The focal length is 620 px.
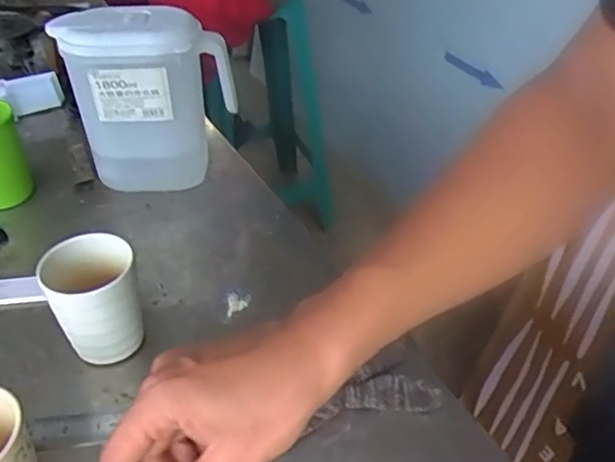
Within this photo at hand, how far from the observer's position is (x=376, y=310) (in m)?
0.326

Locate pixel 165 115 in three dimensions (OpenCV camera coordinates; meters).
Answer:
(-0.155, -0.126, 0.681)

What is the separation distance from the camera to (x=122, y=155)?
0.708 meters

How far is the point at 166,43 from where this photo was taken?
2.089ft

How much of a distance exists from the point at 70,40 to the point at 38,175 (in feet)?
0.657

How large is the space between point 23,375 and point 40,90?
0.551 m

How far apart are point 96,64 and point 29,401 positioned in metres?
0.341

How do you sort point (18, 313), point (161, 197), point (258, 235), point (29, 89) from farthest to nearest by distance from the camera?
point (29, 89) → point (161, 197) → point (258, 235) → point (18, 313)

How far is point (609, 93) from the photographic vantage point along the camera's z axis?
1.114 feet

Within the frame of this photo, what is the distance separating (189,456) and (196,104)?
43.7cm

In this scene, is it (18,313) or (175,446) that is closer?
(175,446)

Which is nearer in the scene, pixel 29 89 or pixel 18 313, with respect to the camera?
pixel 18 313

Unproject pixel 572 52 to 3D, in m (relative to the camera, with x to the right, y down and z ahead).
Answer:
(0.154, -0.104, 0.364)

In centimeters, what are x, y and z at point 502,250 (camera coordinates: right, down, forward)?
(10.8, 1.1, 34.6)

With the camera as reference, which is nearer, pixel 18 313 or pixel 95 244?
pixel 95 244

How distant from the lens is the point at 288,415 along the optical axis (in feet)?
1.012

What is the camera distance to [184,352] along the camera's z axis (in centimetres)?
32.1

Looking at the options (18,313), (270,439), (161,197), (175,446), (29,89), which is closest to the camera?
(270,439)

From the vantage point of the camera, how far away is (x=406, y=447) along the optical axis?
46.3 cm

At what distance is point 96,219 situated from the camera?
719mm

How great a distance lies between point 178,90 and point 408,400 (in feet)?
1.322

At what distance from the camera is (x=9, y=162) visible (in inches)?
27.68

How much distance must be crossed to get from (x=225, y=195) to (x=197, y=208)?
3.7 cm
